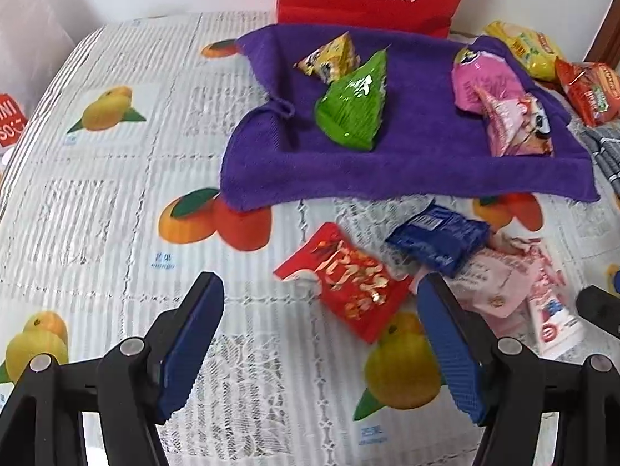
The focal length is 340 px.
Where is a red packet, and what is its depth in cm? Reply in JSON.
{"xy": [358, 289], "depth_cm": 19.9}
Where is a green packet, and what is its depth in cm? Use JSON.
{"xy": [348, 110], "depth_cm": 27.1}
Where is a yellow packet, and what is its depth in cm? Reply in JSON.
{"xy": [534, 48], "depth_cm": 40.8}
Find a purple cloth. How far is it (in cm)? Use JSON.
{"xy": [423, 143], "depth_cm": 30.1}
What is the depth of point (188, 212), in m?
0.23
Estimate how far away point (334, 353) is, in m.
0.19
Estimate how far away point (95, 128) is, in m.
0.27
